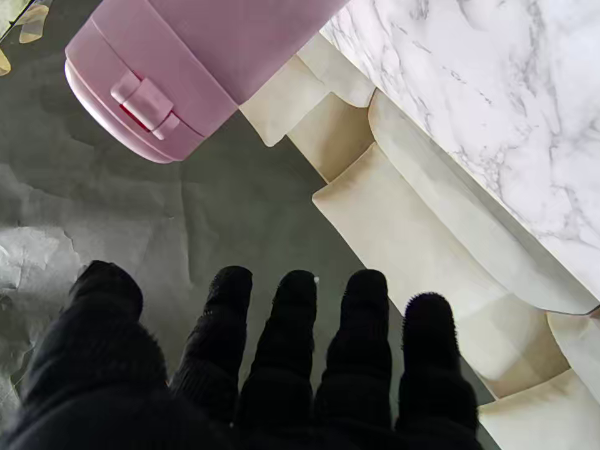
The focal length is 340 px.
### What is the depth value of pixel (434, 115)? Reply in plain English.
Its depth is about 0.396 metres.

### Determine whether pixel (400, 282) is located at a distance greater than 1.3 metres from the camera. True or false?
false

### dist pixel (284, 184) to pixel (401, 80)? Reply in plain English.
0.296 metres

